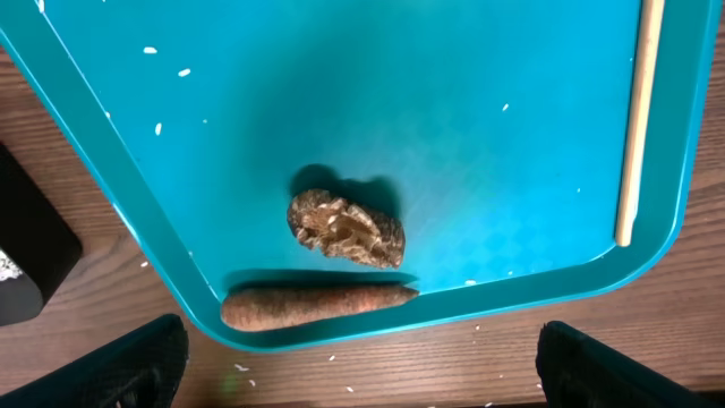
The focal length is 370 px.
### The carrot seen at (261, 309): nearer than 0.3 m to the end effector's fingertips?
Yes.

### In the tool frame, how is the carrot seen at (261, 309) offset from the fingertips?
Left: 0.063 m, down: 0.087 m, forward: 0.106 m.

